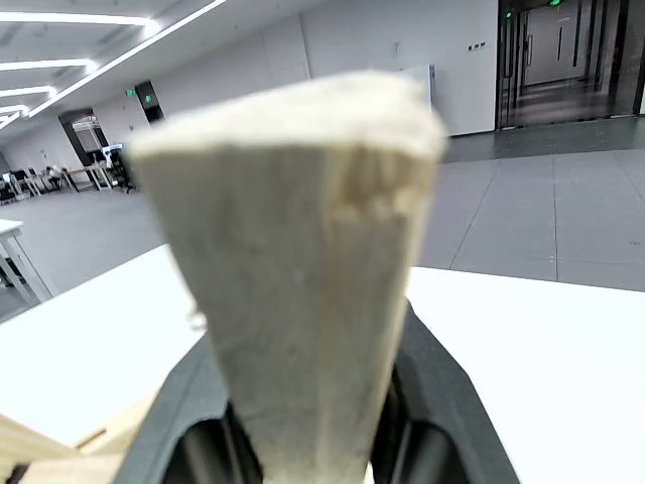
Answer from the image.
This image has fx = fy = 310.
**Question:** How far is the surface at (x=245, y=114) from me, looking through this camera?
A: 44 mm
B: 25 mm
**Answer:** A: 44 mm

**Question:** Please estimate how far the surface at (x=69, y=303) lies from the surface at (x=245, y=114).
A: 430 mm
B: 716 mm
C: 258 mm
**Answer:** B: 716 mm

**Question:** For this image, determine the depth of the surface at (x=327, y=273).
A: 46 mm
B: 23 mm
C: 93 mm
**Answer:** A: 46 mm

**Question:** Which is the more faraway one, the surface at (x=224, y=122) or the surface at (x=269, y=468)?
A: the surface at (x=224, y=122)
B: the surface at (x=269, y=468)
**Answer:** B: the surface at (x=269, y=468)

**Question:** Which is at a greater distance from the camera, the surface at (x=69, y=303) or the surface at (x=354, y=403)?
A: the surface at (x=69, y=303)
B: the surface at (x=354, y=403)
**Answer:** A: the surface at (x=69, y=303)

**Question:** From the viewpoint of this shot, is the surface at (x=392, y=91) under 88 mm away?
A: No
B: Yes
**Answer:** B: Yes

**Question:** Any idea how far the surface at (x=392, y=91) is from the surface at (x=224, y=122)?
A: 16 mm
B: 28 mm
**Answer:** B: 28 mm

